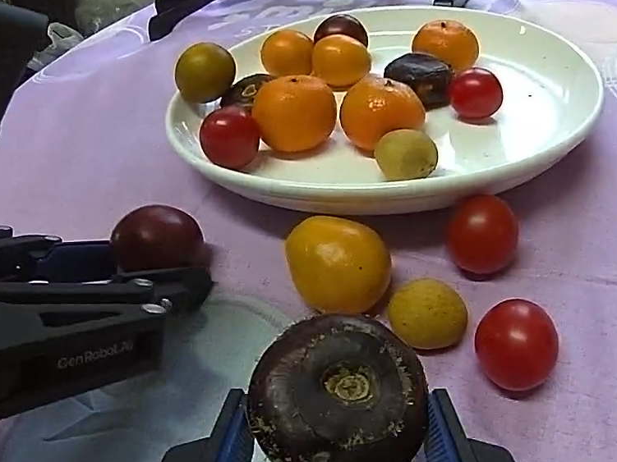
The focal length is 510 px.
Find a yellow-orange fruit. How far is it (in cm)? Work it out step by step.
Location: (338, 264)
Edge pixels: (287, 265), (392, 265)
Size in the image = 392 − 287 = 105 px
True size ≈ 3.9 cm
Distance = focal length × true size / size in the image = 510 × 3.9 / 105 = 18.9 cm
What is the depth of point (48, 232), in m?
0.28
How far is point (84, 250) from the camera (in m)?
0.20
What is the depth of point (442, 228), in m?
0.23
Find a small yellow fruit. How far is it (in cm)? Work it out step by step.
Location: (428, 313)
Edge pixels: (411, 280), (444, 351)
Size in the image = √((444 − 411)² + (351 − 280)²) = 78 px
True size ≈ 2.8 cm
Distance = focal length × true size / size in the image = 510 × 2.8 / 78 = 18.3 cm
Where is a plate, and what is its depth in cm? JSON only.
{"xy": [551, 86], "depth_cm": 28.5}
